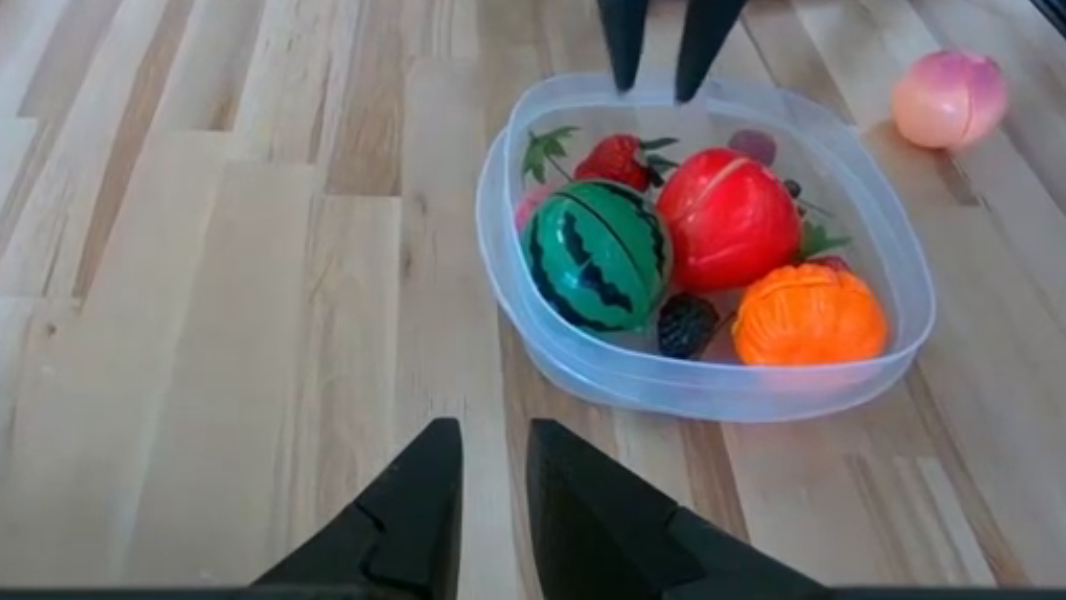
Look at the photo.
The distance of the green-striped watermelon at (x=594, y=237) from the round red toy tomato at (x=724, y=203) is about 5.9 cm.
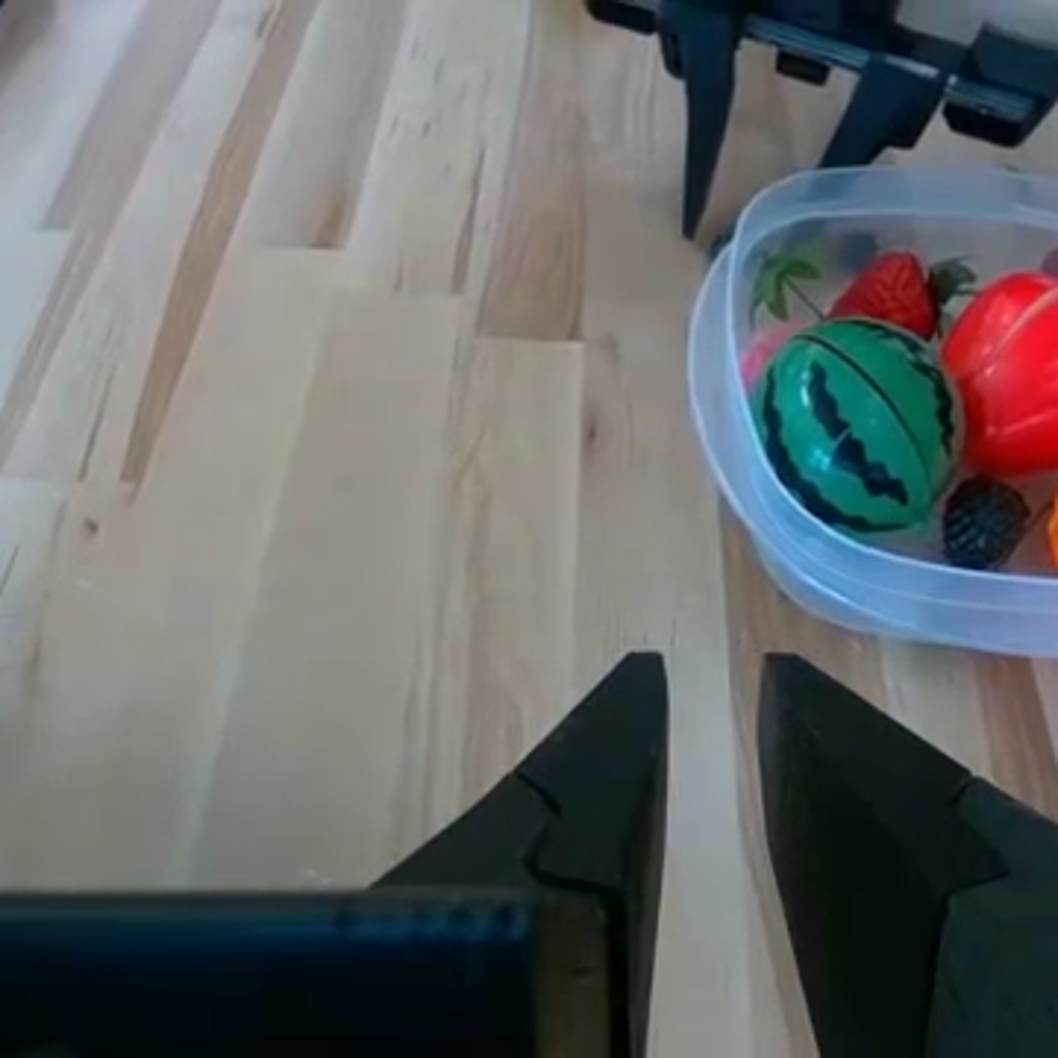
The distance of the strawberry at (x=891, y=289) from the watermelon at (x=853, y=395) is about 7.1 cm.
